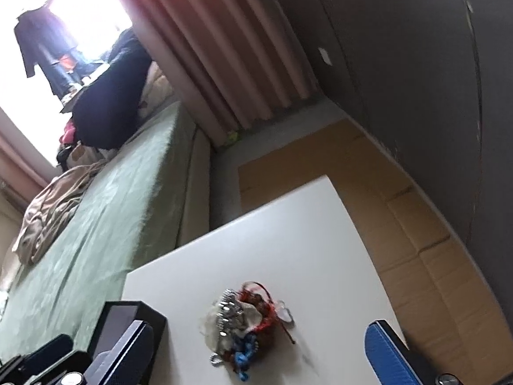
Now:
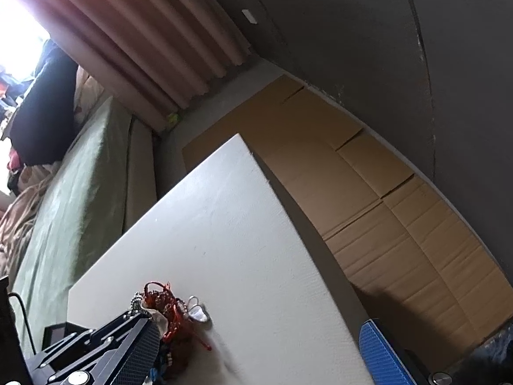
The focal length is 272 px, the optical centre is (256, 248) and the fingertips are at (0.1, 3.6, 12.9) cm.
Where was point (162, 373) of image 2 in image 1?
[248, 357]
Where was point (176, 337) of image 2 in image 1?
[266, 329]
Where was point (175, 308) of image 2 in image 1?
[271, 306]
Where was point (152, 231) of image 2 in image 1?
[240, 239]
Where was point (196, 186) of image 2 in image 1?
[287, 209]
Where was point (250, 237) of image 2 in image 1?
[337, 260]
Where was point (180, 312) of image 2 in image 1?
[272, 311]
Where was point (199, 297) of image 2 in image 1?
[285, 302]
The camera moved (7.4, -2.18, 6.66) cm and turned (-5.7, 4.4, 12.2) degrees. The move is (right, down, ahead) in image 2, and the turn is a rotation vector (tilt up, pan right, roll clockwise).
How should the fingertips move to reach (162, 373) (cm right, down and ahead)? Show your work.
Same point in image 1: (248, 357)
Lens distortion: too large to triangulate
Depth by eye ≈ 21.0 cm
Right of the camera ≈ -8.2 cm
Down from the camera ≈ 10.9 cm
Offset = (right, down, depth) − fingertips = (-8.2, 10.9, 21.0) − (0.1, 3.6, 12.9) = (-8.3, 7.3, 8.1) cm
Would closing now pinch that exact spot? no
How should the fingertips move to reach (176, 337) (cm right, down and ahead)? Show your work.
Same point in image 1: (266, 329)
Lens distortion: too large to triangulate
Depth by eye ≈ 22.3 cm
Right of the camera ≈ -7.1 cm
Down from the camera ≈ 7.8 cm
Offset = (right, down, depth) − fingertips = (-7.1, 7.8, 22.3) − (0.1, 3.6, 12.9) = (-7.2, 4.2, 9.4) cm
Would closing now pinch that exact spot? no
